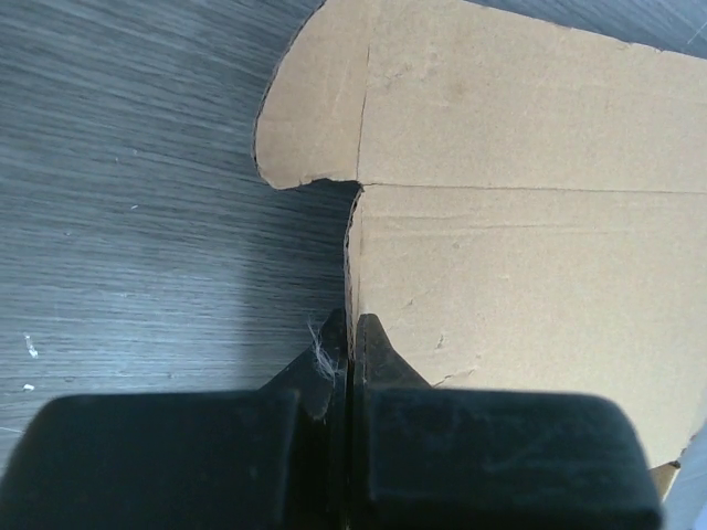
How far is the point at <107, 243> from where the picture was taken? A rough figure will do.
=> Roughly 0.15 meters
Compared with the point at <646, 211>, is the point at <133, 224> farther from the camera? (Y/N)
=> N
Could you work out the distance between the point at <133, 224> and the point at <528, 504>? A rough figure will do.
=> Roughly 0.16 meters
I want to know how far the point at <528, 504> is from the camera. A rough figure will do.
=> Roughly 0.03 meters
What's the depth of the point at <222, 135> in this frame? A rough figure will do.
=> Roughly 0.16 meters
What's the camera depth reading for the point at <661, 337>? A rough figure will do.
=> Roughly 0.32 meters
What is the depth value of the point at <655, 31>? A rough figure will do.
=> Roughly 0.23 meters
